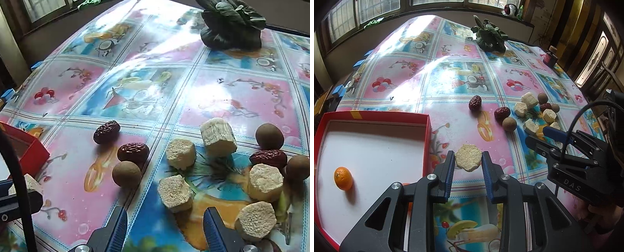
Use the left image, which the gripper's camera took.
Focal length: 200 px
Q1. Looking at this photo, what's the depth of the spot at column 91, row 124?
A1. About 9.1in.

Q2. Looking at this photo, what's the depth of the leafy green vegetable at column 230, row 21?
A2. About 12.1in.

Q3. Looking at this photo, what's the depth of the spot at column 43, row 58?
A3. About 64.0in.

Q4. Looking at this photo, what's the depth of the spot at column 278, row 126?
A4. About 6.7in.

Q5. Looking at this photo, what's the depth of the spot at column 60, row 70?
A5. About 13.5in.

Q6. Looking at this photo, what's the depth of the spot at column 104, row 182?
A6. About 6.5in.

